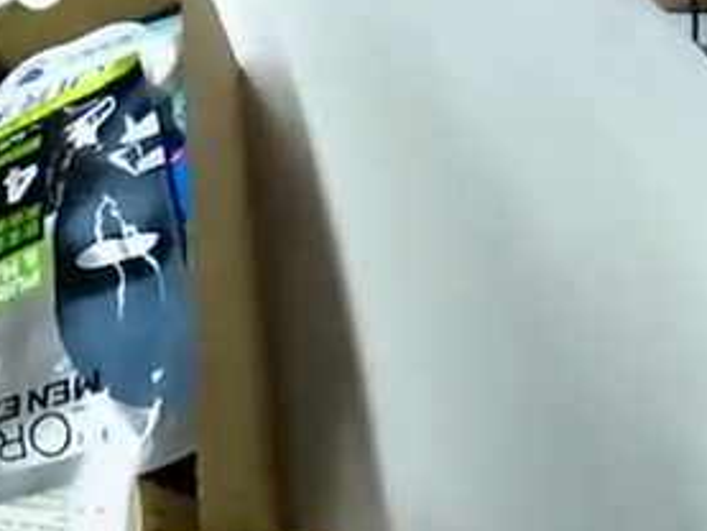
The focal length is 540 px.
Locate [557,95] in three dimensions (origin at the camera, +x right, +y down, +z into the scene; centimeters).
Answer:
(10.4, -8.3, 24.3)

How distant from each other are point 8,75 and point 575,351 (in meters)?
0.282

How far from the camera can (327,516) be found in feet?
0.526

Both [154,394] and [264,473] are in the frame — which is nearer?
[154,394]

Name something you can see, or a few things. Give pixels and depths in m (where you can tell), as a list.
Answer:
- cardboard shoe box [223,254]
- white table [573,279]: 0.194 m

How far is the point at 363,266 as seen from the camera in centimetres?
20.7

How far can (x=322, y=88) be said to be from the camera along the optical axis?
0.264 m

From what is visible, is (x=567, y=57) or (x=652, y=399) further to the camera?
(x=567, y=57)

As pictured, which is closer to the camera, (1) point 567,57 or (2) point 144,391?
(2) point 144,391

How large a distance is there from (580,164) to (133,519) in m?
0.215

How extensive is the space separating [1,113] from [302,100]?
0.145 meters

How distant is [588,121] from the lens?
233 mm

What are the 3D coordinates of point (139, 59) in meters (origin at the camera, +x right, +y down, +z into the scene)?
(-0.082, -0.085, 0.194)

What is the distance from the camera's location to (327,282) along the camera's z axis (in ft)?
0.675

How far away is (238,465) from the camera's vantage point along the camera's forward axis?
12.2cm

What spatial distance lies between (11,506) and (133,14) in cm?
22.2

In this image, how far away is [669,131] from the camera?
22.5cm

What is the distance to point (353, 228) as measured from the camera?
8.56 inches
